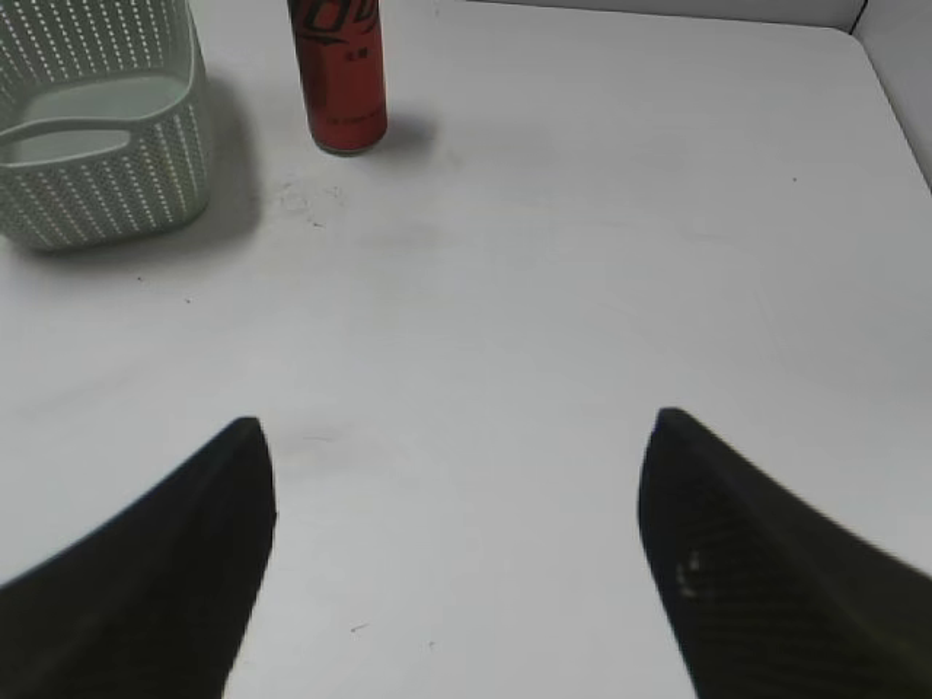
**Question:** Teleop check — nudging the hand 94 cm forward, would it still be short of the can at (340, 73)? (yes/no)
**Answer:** no

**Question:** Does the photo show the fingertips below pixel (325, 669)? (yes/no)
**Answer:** no

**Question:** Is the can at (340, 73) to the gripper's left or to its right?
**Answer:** left

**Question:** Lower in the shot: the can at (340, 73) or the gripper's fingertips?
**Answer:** the gripper's fingertips

